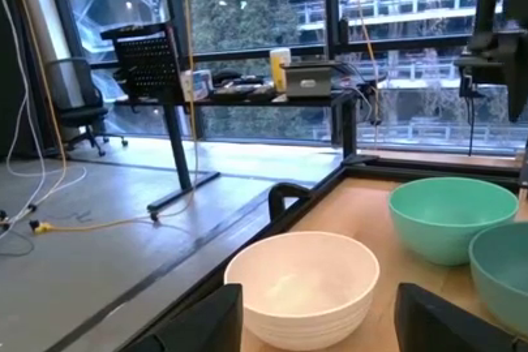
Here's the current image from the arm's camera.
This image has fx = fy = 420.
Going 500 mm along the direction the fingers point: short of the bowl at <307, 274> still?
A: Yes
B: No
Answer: B
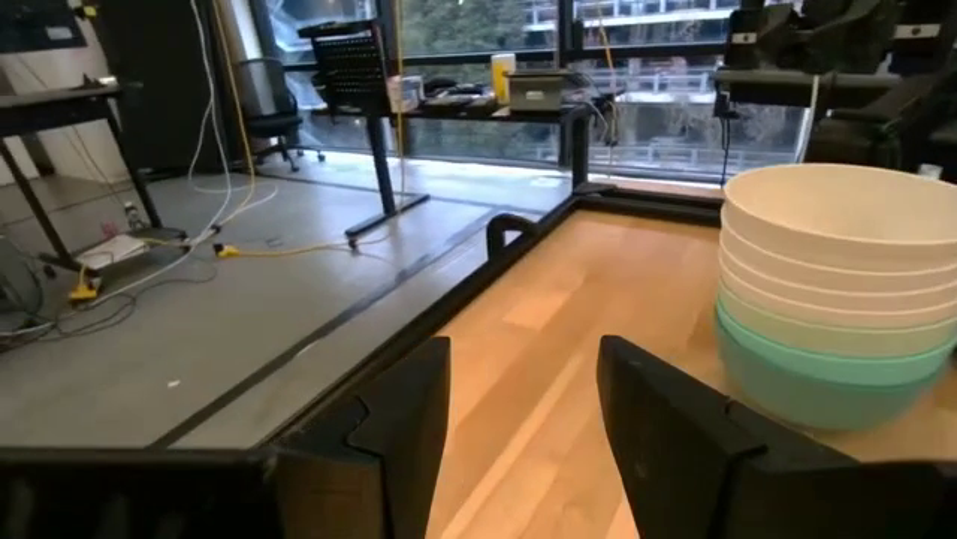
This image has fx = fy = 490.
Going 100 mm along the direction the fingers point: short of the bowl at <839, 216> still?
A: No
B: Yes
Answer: B
